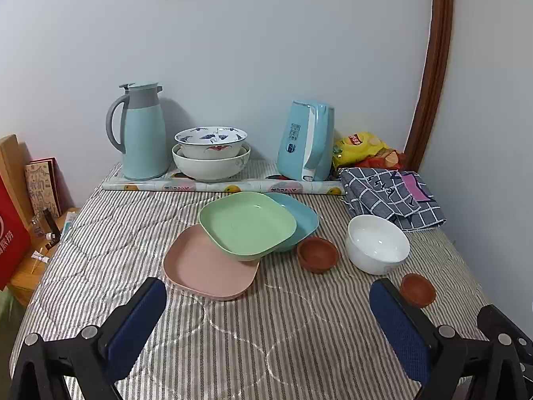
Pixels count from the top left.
Q: Does the blue thermos jug located at 304,157 measure wider than 20 cm across? Write 1 for yes and 0 for no.
A: 0
Q: Give the 3D distance separating the green plate located at 247,225 and the blue thermos jug located at 304,157.
A: Somewhere around 25.1 cm.
Q: How long would a straight line from the pink plate located at 196,266 to the blue plate located at 306,218 be?
A: That's roughly 23.3 cm.
Q: Which is the far one, the blue thermos jug located at 304,157 or the blue plate located at 306,218?
A: The blue thermos jug is deeper.
